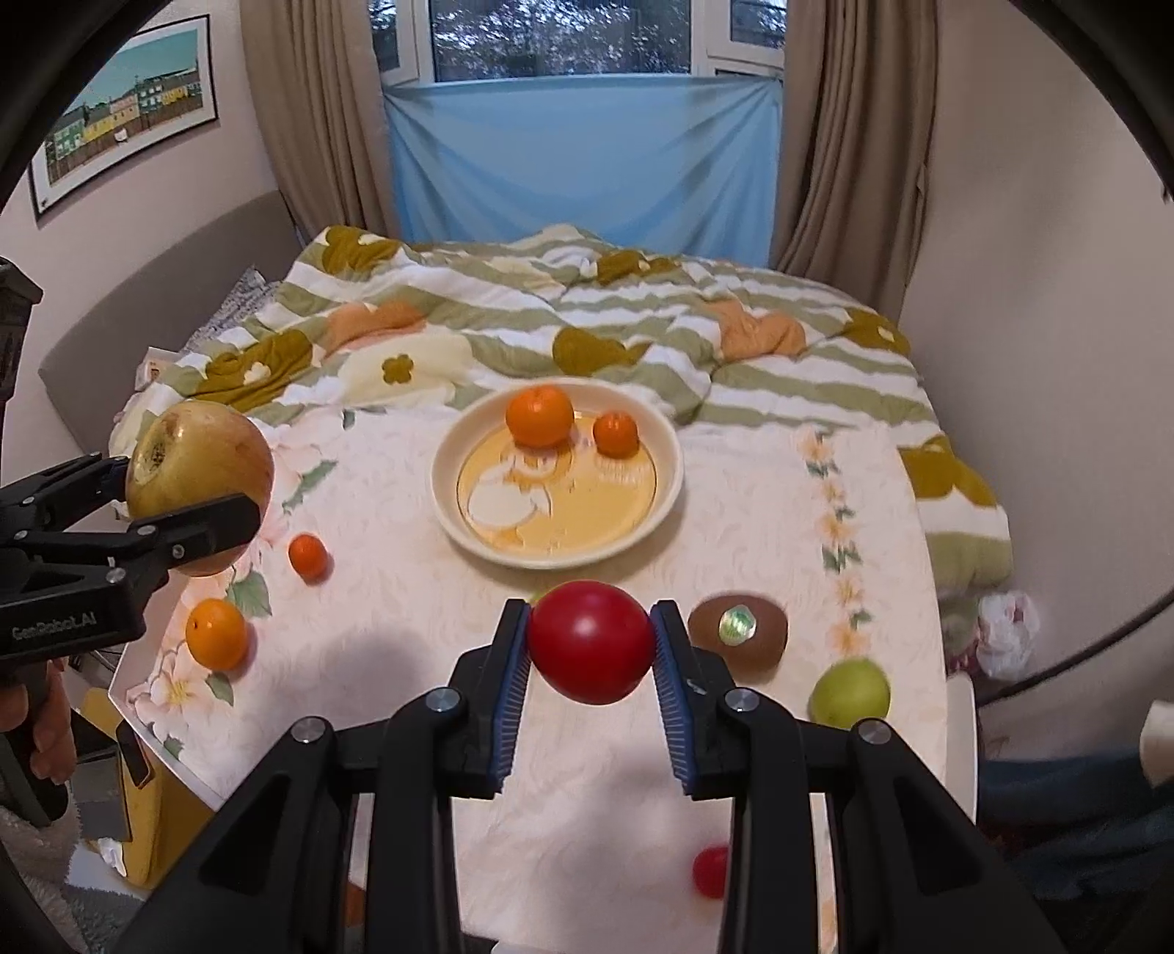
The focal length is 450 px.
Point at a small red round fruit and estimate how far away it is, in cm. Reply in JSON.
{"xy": [588, 637], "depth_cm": 10.2}
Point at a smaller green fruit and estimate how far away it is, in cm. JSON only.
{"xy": [850, 693], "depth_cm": 20.9}
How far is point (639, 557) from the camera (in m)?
0.33
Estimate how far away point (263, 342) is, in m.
0.84
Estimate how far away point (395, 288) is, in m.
0.86
